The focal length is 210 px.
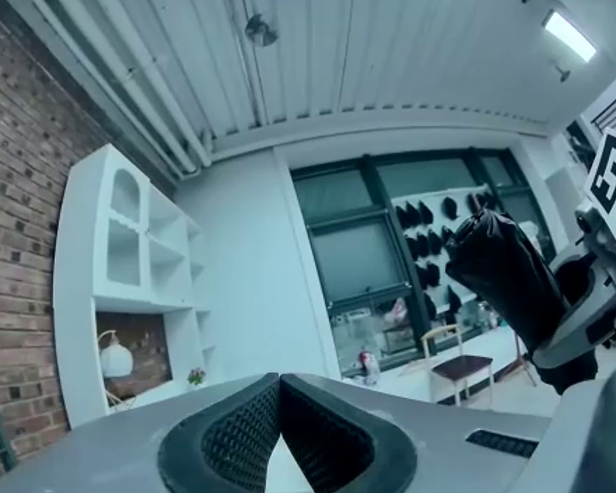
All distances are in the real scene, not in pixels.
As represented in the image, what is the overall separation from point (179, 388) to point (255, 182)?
5.531 ft

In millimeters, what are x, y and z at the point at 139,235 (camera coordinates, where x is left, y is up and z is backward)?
(703, 62, -726)

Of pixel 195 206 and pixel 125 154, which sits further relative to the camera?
pixel 195 206

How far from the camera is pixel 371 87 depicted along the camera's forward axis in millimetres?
1765

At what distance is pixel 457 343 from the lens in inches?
70.49

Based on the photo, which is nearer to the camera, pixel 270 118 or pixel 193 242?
pixel 193 242

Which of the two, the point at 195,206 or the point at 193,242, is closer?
the point at 193,242

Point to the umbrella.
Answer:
(507, 282)

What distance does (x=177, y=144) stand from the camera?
1.34m

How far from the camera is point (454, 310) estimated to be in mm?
1919

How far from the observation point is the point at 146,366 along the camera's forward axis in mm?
849

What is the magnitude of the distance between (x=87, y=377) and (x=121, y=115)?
5.009 feet

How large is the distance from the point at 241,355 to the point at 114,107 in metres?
1.93

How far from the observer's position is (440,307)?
192.0cm

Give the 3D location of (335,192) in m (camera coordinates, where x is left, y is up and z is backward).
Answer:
(-0.297, 0.579, -2.287)

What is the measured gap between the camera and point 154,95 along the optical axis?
102.2 centimetres

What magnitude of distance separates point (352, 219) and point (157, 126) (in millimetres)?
1762

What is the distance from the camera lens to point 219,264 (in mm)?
1560
